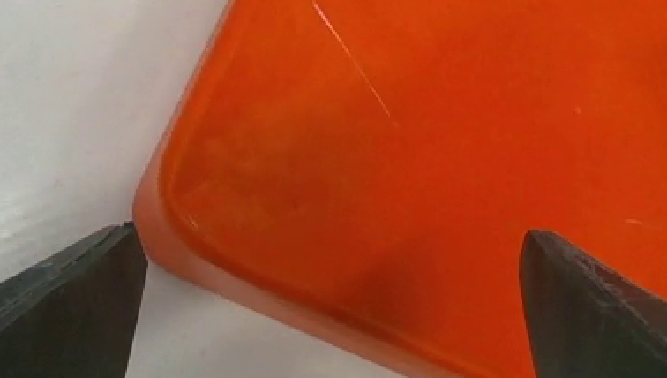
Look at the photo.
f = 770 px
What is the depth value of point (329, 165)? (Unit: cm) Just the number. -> 21.5
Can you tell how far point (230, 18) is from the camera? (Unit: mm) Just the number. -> 214
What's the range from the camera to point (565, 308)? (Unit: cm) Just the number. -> 11.6
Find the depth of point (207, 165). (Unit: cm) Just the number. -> 20.2
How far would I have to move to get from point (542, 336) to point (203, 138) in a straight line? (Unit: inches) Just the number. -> 4.2
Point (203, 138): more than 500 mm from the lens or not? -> No.
